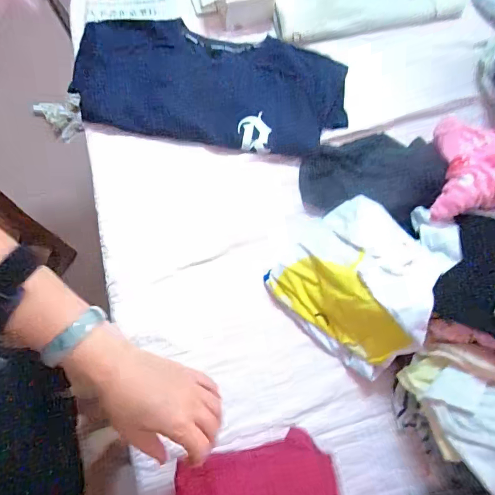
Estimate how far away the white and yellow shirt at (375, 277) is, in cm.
50.4
